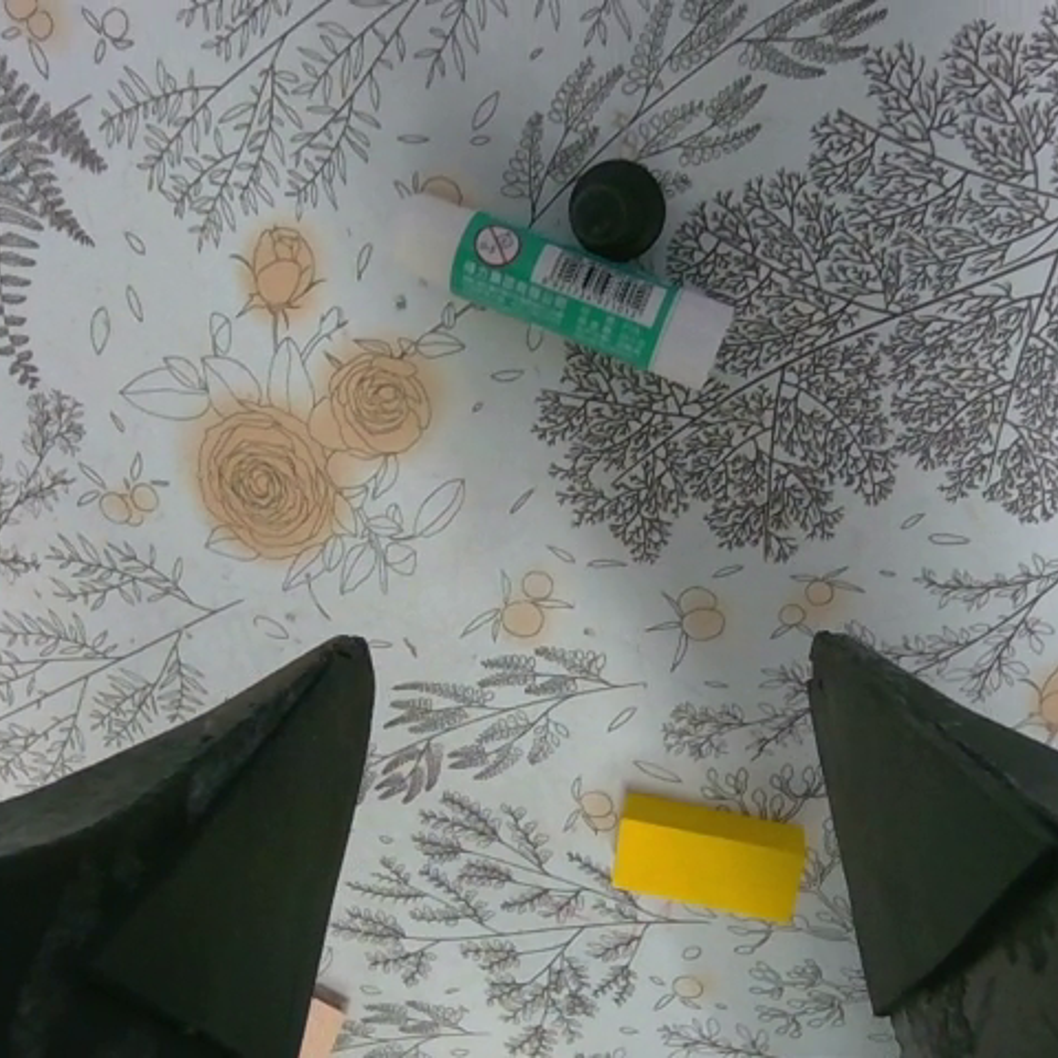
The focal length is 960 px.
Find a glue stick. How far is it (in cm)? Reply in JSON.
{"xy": [607, 307], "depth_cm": 20.2}
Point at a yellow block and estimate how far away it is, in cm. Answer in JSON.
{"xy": [704, 858], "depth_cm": 25.6}
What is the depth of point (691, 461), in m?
0.231
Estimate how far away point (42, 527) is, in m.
0.273
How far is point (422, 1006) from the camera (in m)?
0.313
